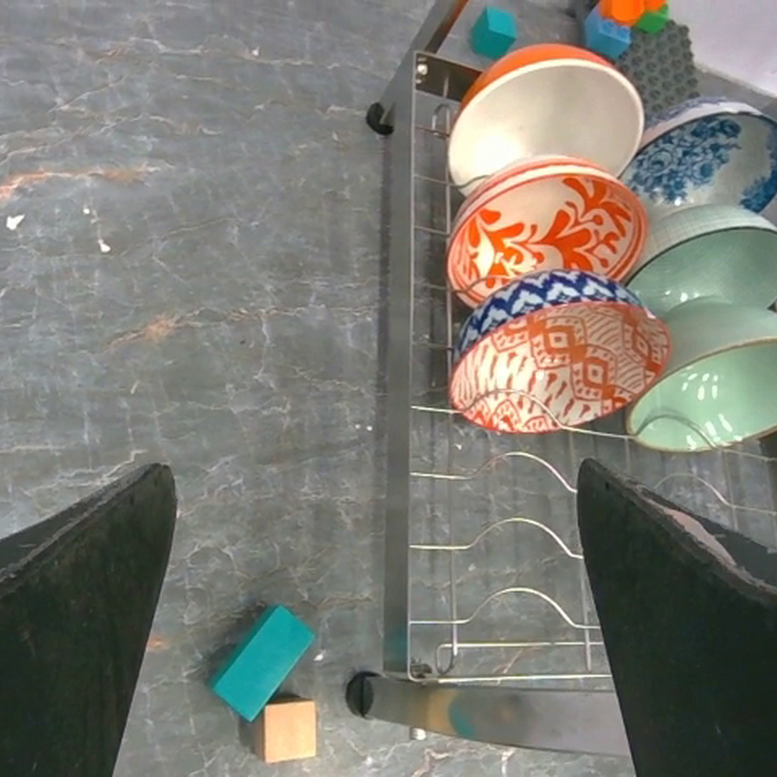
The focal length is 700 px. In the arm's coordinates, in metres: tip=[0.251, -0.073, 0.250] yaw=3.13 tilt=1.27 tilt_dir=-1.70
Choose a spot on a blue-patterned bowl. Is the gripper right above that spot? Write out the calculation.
Blue-patterned bowl: at (564, 347)
Spot straight below the gripper: (203, 584)
Error right in the picture: about 0.190 m
Error up in the picture: about 0.138 m
Picture right, in the arm's axes = (cos(yaw), sin(yaw)) = (cos(3.13), sin(3.13)) = (-1.000, 0.012)
Picture up, in the arm's axes = (-sin(yaw), cos(yaw)) = (-0.012, -1.000)
Move = error right * picture right + error up * picture up = 0.190 * (-1.000, 0.012) + 0.138 * (-0.012, -1.000) = (-0.192, -0.136) m
Goal = tip + move = (0.251, -0.073) + (-0.192, -0.136) = (0.059, -0.209) m
Length of the move = sqrt((-0.192)^2 + (-0.136)^2) = 0.235 m
Lined up (within 0.02 m)? 0.235 >= 0.02, so no
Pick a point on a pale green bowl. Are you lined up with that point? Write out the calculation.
Pale green bowl: at (750, 373)
Spot straight below the gripper: (203, 584)
Error right in the picture: about 0.300 m
Error up in the picture: about 0.124 m
Picture right, in the arm's axes = (cos(yaw), sin(yaw)) = (cos(3.13), sin(3.13)) = (-1.000, 0.012)
Picture up, in the arm's axes = (-sin(yaw), cos(yaw)) = (-0.012, -1.000)
Move = error right * picture right + error up * picture up = 0.300 * (-1.000, 0.012) + 0.124 * (-0.012, -1.000) = (-0.301, -0.120) m
Goal = tip + move = (0.251, -0.073) + (-0.301, -0.120) = (-0.050, -0.193) m
Length of the move = sqrt((-0.301)^2 + (-0.120)^2) = 0.324 m
Lined up (within 0.02 m)? 0.324 >= 0.02, so no
